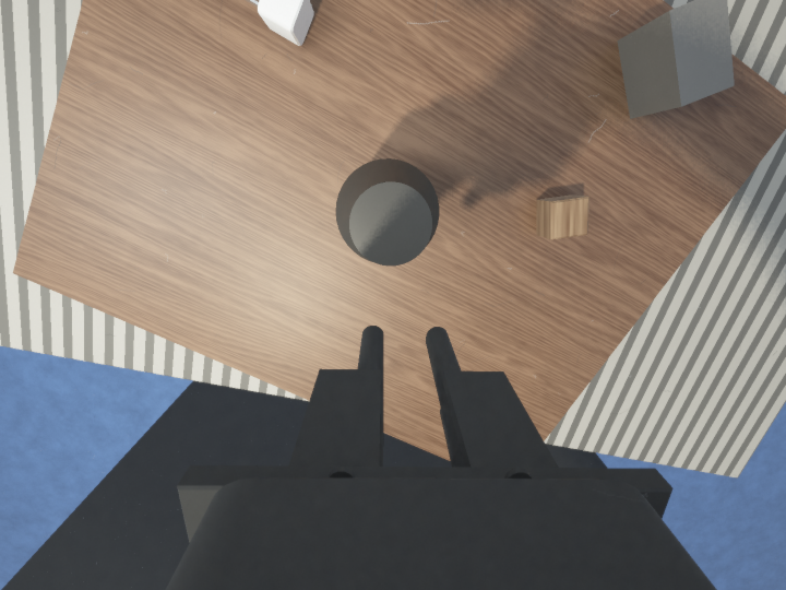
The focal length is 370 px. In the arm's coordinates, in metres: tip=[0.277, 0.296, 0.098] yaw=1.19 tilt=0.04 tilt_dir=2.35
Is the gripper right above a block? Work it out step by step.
Block: at (562, 216)
Where the gripper would land: (392, 263)
Offset right in the picture ≈ 0.118 m
Offset up in the picture ≈ 0.042 m
Picture right, in the arm's axes = (cos(yaw), sin(yaw)) = (cos(1.19), sin(1.19)) = (0.372, 0.928)
Picture up, in the arm's axes = (-sin(yaw), cos(yaw)) = (-0.928, 0.372)
Move = offset right × picture right + offset up × picture up = 0.118 × (0.372, 0.928) + 0.042 × (-0.928, 0.372) = (0.005, 0.125) m
Goal = tip + move = (0.277, 0.296) + (0.005, 0.125) = (0.282, 0.421) m
Length of the move = √(0.005² + 0.125²) = 0.125 m
Lined up (within 0.02 m)? 0.125 ≥ 0.02, so no
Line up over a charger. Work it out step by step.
Charger: at (286, 18)
Where the gripper would land: (392, 263)
Offset right in the picture ≈ -0.068 m
Offset up in the picture ≈ 0.152 m
Picture right, in the arm's axes = (cos(yaw), sin(yaw)) = (cos(1.19), sin(1.19)) = (0.372, 0.928)
Picture up, in the arm's axes = (-sin(yaw), cos(yaw)) = (-0.928, 0.372)
Move = offset right × picture right + offset up × picture up = -0.068 × (0.372, 0.928) + 0.152 × (-0.928, 0.372) = (-0.166, -0.007) m
Goal = tip + move = (0.277, 0.296) + (-0.166, -0.007) = (0.111, 0.289) m
Length of the move = √((-0.166)² + (-0.007)²) = 0.166 m
Already lined up (within 0.02 m)? 0.166 ≥ 0.02, so no
